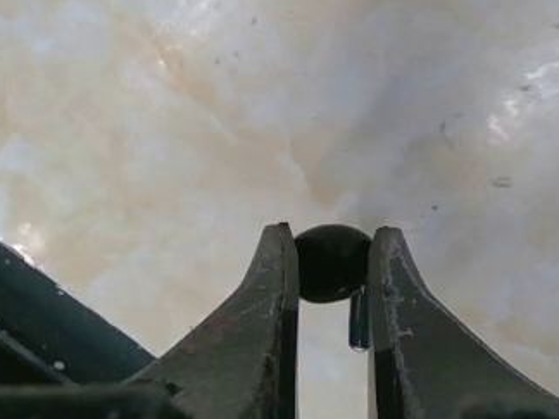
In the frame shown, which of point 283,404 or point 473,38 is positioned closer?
point 283,404

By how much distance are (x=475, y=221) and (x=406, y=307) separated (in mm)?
74

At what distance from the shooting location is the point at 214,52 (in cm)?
16.1

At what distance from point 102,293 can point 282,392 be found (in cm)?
12.6

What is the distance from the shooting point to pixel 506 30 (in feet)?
0.49

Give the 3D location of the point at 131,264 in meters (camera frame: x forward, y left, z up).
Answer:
(0.188, 0.035, -0.013)

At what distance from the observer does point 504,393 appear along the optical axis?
0.07 metres

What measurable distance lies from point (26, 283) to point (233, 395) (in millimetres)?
139

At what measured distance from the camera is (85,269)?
0.624 ft

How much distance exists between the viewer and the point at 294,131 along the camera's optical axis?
166 millimetres

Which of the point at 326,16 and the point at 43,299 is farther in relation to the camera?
the point at 43,299

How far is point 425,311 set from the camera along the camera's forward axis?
99 mm

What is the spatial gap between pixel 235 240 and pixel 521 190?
67mm

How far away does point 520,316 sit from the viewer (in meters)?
0.18

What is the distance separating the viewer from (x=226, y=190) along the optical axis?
175mm

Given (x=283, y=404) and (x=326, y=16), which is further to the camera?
(x=326, y=16)

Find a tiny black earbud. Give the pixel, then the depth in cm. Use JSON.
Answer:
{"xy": [332, 257], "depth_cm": 14.4}

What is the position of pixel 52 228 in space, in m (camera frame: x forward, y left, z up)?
(0.187, 0.054, -0.004)
